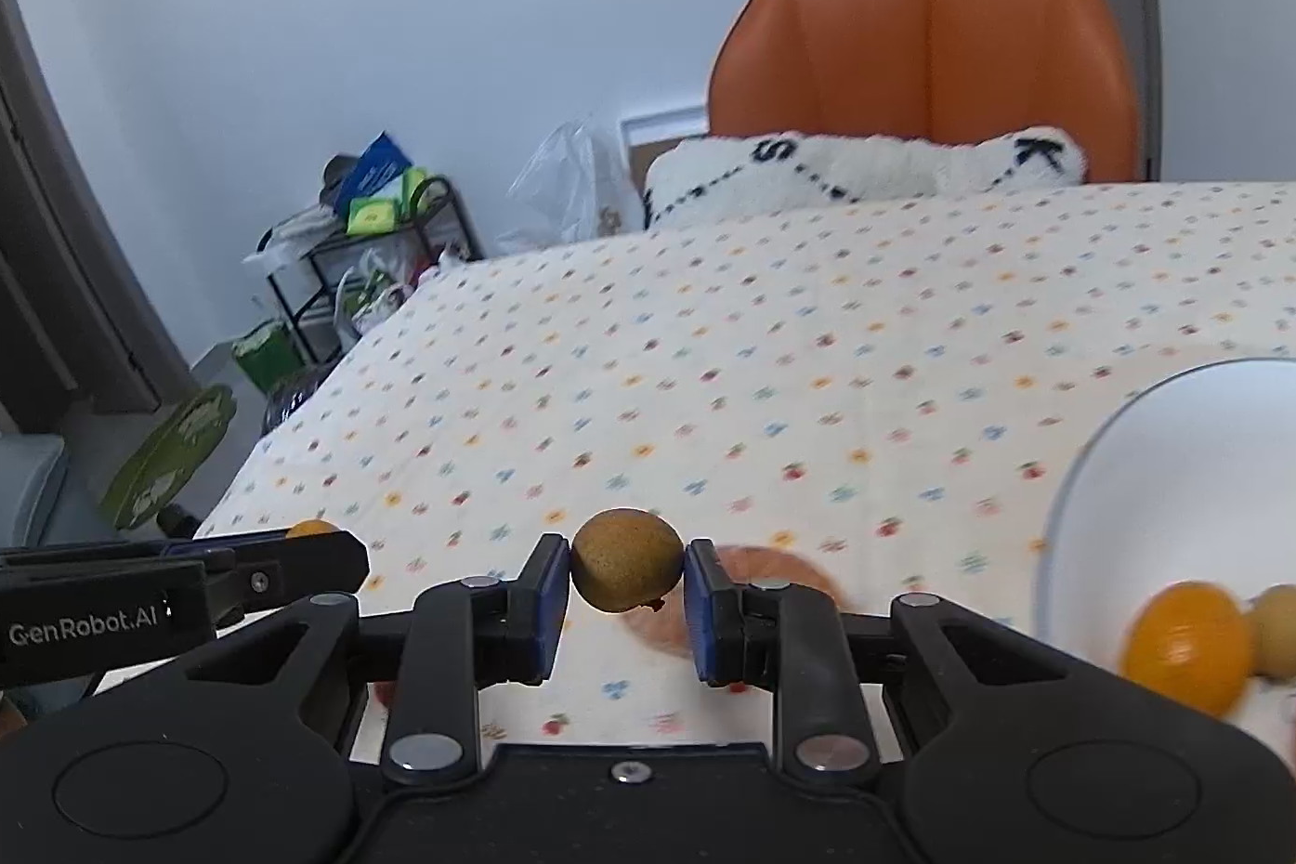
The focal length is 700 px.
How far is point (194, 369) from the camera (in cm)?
238.9
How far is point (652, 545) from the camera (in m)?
0.131
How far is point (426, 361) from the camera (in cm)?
40.7
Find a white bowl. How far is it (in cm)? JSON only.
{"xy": [1223, 476], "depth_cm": 16.3}
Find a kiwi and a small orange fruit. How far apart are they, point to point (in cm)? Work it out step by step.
Kiwi: pixel (623, 555), depth ≈ 13.0 cm
Small orange fruit: pixel (1186, 651), depth ≈ 11.3 cm
Difference in the image plane ≈ 13.3 cm
Depth difference = 13.0 - 11.3 = 1.7 cm
Total distance = sqrt(difference in the image plane^2 + depth difference^2) = sqrt(13.3^2 + 1.7^2) = 13.4 cm
